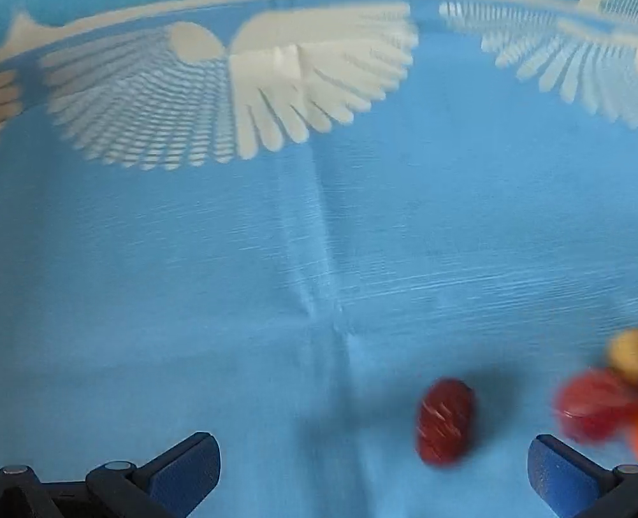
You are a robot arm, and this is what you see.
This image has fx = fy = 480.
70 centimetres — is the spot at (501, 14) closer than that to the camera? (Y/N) Y
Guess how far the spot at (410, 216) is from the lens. approx. 21.3 centimetres
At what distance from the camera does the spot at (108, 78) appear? approx. 29.3 centimetres
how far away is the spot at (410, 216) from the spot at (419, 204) approx. 0.8 centimetres
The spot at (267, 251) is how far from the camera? approx. 20.8 centimetres
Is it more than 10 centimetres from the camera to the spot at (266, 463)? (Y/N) Y
